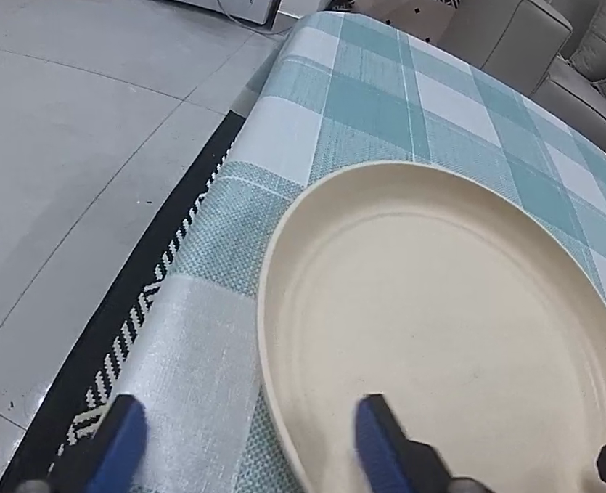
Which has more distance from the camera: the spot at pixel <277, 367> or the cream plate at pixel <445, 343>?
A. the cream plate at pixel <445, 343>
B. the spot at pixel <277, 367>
A
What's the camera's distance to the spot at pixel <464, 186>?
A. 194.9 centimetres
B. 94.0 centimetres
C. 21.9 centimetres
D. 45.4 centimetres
C
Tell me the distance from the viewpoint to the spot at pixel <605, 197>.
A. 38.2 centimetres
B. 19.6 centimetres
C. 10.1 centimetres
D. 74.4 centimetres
A
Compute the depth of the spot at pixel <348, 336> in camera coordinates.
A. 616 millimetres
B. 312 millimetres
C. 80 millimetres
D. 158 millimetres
D
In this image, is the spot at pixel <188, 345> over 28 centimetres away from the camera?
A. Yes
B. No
B
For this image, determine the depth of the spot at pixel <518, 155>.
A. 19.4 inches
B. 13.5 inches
B
